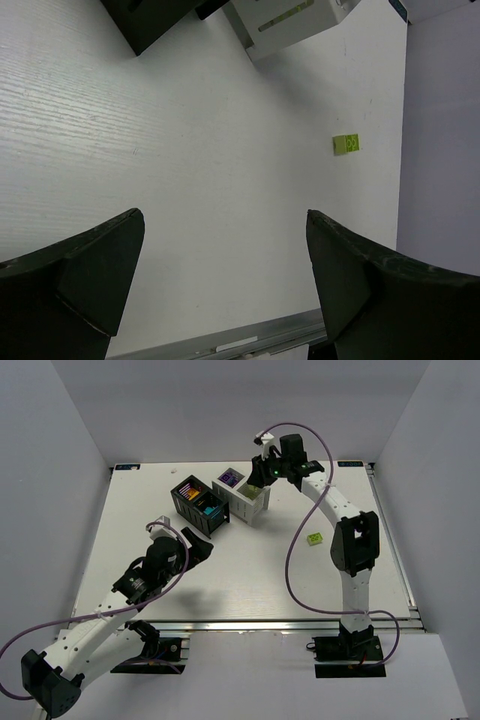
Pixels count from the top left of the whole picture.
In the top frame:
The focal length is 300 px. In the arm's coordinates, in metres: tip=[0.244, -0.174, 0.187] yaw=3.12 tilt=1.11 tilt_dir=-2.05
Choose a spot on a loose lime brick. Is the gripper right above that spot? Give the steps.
Loose lime brick: pixel (345, 143)
Where the gripper would land: (107, 206)
Gap right in the image ≈ 0.383 m
Gap up in the image ≈ 0.102 m
Image right, in the arm's axes = (cos(yaw), sin(yaw)) = (cos(3.12), sin(3.12)) = (-1.000, 0.022)
Image up, in the arm's axes = (-sin(yaw), cos(yaw)) = (-0.022, -1.000)
Move = gap right × image right + gap up × image up = 0.383 × (-1.000, 0.022) + 0.102 × (-0.022, -1.000) = (-0.385, -0.094) m
Goal = tip + move = (0.244, -0.174) + (-0.385, -0.094) = (-0.141, -0.268) m
Length of the move = √((-0.385)² + (-0.094)²) = 0.396 m
Lined up (within 0.02 m)? 0.396 ≥ 0.02, so no
